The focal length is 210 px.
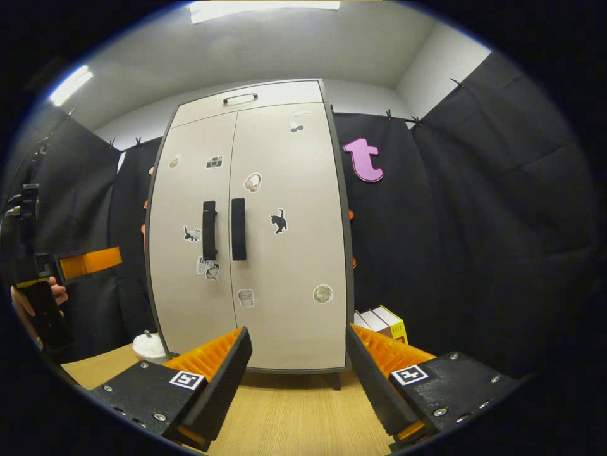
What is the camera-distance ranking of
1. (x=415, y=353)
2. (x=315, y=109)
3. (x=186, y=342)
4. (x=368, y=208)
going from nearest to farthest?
1. (x=415, y=353)
2. (x=186, y=342)
3. (x=315, y=109)
4. (x=368, y=208)

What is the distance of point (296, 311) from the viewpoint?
450 mm

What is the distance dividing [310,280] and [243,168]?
36.7 cm

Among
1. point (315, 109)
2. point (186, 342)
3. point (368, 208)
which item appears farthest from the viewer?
point (368, 208)

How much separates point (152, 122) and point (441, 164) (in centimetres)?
226.1

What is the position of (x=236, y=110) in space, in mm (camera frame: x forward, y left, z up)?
(544, 217, 448)

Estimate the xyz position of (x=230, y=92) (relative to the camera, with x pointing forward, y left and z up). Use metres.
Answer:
(0.575, 0.271, 0.597)

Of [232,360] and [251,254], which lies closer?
[232,360]

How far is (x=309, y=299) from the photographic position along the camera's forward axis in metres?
0.454

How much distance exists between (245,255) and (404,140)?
118.3 centimetres

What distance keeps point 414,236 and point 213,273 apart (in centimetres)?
92.9

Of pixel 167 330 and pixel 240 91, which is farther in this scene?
pixel 240 91

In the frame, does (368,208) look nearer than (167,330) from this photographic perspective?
No

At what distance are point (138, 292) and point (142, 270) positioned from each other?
0.163 m

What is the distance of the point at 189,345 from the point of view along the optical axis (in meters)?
0.429

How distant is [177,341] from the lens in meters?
0.429

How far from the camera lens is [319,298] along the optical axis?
45.3 cm

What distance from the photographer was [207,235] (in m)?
0.446

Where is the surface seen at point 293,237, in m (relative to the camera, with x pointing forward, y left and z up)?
(0.471, 0.024, -0.024)

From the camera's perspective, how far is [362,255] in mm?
936

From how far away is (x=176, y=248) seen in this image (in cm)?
47.3

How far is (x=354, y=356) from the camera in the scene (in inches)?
4.65

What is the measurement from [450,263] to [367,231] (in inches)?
19.31
